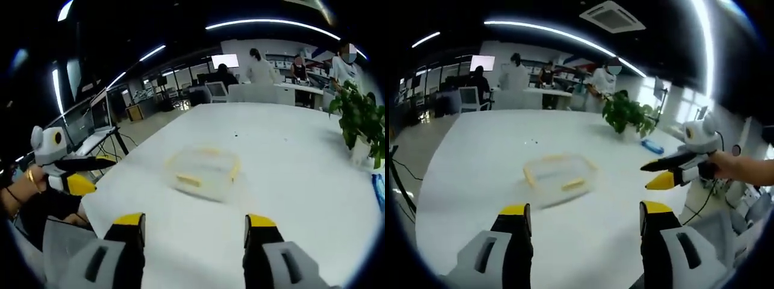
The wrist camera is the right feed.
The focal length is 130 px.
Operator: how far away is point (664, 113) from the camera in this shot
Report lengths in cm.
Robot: 386.0 centimetres.
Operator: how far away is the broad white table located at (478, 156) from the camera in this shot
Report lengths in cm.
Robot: 33.5 centimetres.
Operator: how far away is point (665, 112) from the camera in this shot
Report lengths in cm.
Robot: 382.5 centimetres.
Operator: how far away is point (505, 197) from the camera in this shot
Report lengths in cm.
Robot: 25.2 centimetres.
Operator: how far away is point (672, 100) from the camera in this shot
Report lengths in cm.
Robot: 364.9 centimetres.
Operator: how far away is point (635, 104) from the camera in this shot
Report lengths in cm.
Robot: 75.0 centimetres.
